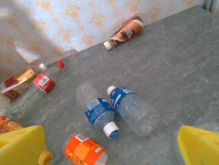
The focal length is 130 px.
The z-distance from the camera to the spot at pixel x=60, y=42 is 22.0 inches.
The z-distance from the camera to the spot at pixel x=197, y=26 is 17.9 inches.
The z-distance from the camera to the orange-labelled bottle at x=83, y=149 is 10.6 inches.
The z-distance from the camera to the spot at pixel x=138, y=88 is 15.1 inches.
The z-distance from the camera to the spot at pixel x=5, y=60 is 22.9 inches.
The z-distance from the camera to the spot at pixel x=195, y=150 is 3.0 inches.
